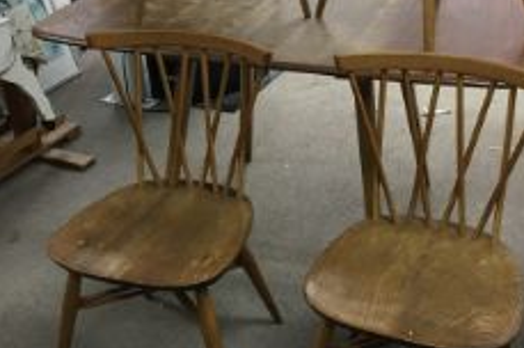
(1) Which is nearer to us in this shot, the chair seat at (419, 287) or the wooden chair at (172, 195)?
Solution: chair seat
